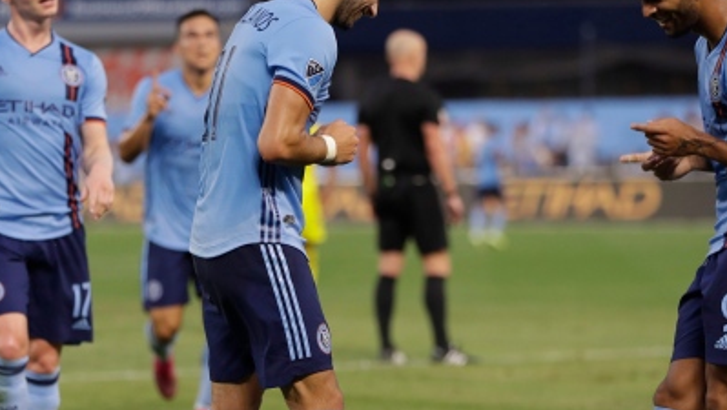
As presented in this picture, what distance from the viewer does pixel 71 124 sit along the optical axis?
8.91m

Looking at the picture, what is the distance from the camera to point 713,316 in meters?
6.68

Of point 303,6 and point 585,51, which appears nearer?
point 303,6

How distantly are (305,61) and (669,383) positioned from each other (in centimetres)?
186

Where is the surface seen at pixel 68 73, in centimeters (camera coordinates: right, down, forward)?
(-142, -63, 889)

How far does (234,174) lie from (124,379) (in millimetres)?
8469

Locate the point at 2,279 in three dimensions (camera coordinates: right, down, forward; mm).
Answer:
(-1667, 345, 8522)

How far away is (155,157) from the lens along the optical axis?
12239mm

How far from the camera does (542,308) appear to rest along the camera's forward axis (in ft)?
68.5

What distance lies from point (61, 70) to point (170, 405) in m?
4.70

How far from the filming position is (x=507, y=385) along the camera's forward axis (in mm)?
13962

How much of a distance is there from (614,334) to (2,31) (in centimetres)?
1011

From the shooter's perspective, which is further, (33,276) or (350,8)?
(33,276)

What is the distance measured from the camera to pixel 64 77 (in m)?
8.87

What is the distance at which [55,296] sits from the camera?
29.0ft

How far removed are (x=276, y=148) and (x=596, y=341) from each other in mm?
11312

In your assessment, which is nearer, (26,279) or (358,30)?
(26,279)

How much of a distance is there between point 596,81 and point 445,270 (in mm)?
34526

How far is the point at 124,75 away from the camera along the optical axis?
51.4 meters

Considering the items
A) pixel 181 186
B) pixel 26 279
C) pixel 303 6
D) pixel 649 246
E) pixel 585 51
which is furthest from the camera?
pixel 585 51

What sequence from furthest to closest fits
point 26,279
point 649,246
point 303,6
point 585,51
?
point 585,51
point 649,246
point 26,279
point 303,6

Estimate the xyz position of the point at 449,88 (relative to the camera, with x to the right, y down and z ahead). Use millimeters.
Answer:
(2339, -3186, 50576)

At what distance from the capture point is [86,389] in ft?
46.2
